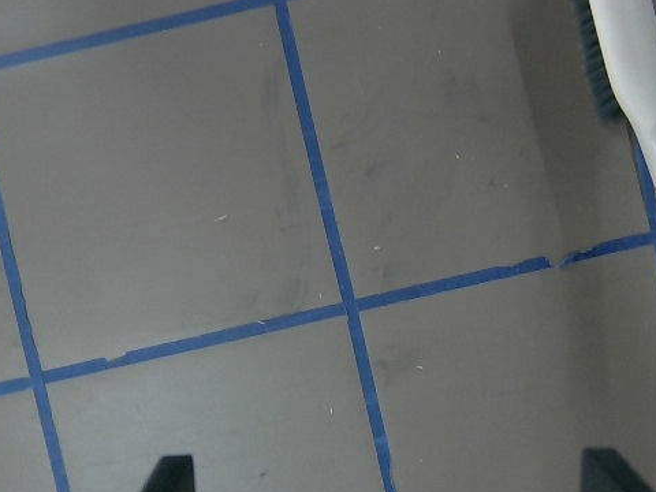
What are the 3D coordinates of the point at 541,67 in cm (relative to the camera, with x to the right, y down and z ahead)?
(16.0, -13.3, 46.9)

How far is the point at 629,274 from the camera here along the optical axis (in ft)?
1.556

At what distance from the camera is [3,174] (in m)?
0.481

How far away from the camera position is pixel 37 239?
0.482m

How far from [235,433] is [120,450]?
0.291 ft

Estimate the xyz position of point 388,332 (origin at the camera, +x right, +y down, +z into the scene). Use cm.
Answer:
(4.6, 6.6, 48.0)

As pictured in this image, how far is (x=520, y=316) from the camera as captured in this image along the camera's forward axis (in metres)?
0.477

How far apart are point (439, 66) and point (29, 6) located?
0.310 metres

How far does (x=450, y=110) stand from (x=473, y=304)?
0.481 feet

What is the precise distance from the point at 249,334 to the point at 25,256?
0.180m

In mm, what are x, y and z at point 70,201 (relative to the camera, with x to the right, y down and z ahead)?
(-194, -34, 481)

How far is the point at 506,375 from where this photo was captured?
0.479 meters

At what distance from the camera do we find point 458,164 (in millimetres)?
474

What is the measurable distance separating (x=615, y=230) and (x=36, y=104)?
1.461ft

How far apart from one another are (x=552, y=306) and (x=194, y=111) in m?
0.307

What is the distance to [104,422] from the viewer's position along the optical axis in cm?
48.7

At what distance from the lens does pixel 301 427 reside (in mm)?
484

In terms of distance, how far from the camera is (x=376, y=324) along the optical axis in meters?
0.480
